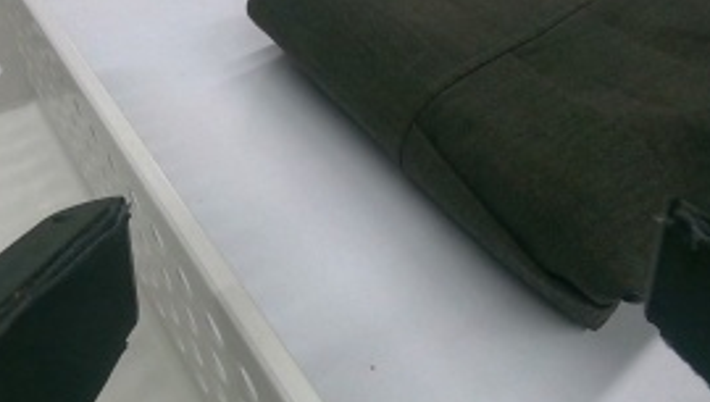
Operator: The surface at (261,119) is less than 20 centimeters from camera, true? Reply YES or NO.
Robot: NO.
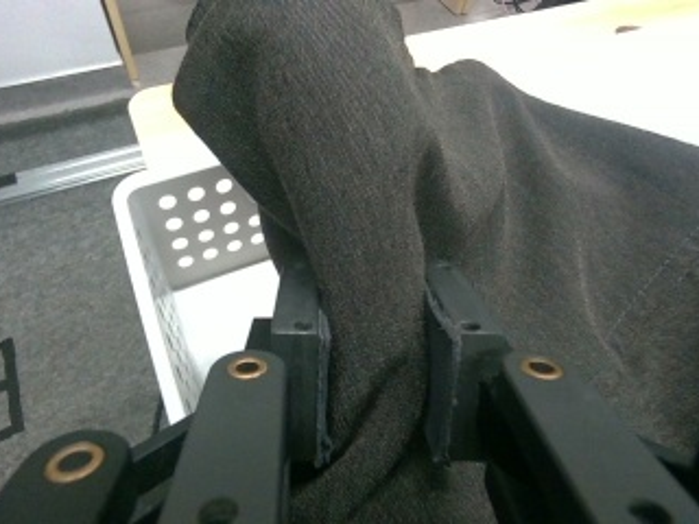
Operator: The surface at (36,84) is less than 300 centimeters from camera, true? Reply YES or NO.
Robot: YES.
